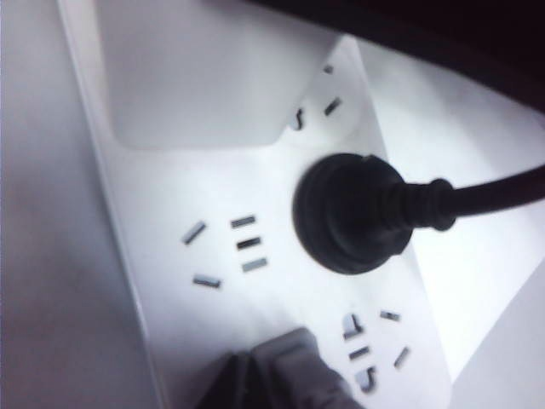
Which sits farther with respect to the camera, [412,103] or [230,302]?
[412,103]

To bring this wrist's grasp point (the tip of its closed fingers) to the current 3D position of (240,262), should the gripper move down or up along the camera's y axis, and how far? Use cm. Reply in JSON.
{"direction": "up", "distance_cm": 2.1}

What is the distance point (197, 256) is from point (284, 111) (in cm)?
4.6

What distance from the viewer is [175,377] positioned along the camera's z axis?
9.9cm

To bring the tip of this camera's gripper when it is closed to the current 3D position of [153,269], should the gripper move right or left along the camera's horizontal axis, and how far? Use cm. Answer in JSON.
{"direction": "left", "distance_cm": 2.4}

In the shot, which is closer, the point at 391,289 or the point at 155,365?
the point at 155,365

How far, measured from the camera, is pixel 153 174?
10.8cm

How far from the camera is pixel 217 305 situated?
10.6 centimetres

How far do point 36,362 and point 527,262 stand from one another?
210 mm

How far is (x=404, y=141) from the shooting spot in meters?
0.176

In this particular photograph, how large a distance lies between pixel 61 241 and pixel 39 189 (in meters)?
0.016

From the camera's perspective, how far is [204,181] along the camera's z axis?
0.368ft

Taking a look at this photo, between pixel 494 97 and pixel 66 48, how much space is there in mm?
208

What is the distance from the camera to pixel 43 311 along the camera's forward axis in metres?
0.102

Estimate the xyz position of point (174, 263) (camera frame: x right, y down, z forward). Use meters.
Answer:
(-0.028, 0.016, 0.105)

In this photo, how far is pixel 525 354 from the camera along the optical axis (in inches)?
7.03

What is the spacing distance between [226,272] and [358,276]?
0.045 m

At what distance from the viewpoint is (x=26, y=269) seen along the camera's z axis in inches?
4.05

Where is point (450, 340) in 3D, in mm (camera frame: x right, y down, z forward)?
(70, 56, 160)

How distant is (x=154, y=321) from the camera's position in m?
0.100

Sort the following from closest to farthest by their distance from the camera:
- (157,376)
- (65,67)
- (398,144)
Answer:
(157,376)
(65,67)
(398,144)

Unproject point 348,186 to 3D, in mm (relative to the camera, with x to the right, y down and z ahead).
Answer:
(21, -6, 115)

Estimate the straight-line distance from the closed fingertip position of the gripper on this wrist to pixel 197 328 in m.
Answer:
0.016

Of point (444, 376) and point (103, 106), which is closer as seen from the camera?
point (103, 106)

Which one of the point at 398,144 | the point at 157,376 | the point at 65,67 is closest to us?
the point at 157,376

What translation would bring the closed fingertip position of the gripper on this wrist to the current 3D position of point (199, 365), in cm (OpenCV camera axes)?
(-1.2, 0.4, 0.6)

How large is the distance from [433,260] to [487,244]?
0.125 ft
